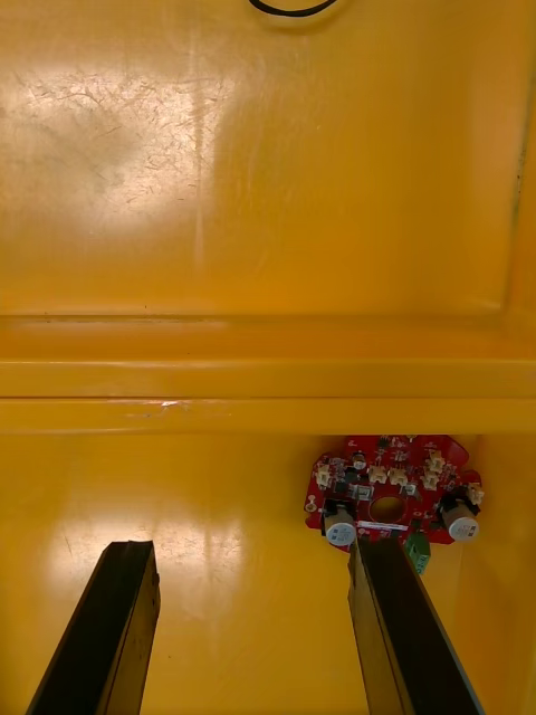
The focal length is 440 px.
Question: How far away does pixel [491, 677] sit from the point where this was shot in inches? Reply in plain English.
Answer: Pixel [491, 677] has a depth from the camera of 9.2 inches.

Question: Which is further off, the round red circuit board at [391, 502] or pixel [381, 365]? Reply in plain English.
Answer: In this photo, of the round red circuit board at [391, 502] and pixel [381, 365], the more distant one is the round red circuit board at [391, 502].

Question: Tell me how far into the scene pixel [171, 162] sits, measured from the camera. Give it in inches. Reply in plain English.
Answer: Measured from the camera, pixel [171, 162] is 8.1 inches away.

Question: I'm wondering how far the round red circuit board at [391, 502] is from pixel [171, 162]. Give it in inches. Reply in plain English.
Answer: The segment joining pixel [171, 162] and the round red circuit board at [391, 502] has a length of 8.3 inches.

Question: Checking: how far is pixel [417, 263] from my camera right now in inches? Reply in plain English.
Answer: The range from the camera to pixel [417, 263] is 8.5 inches.

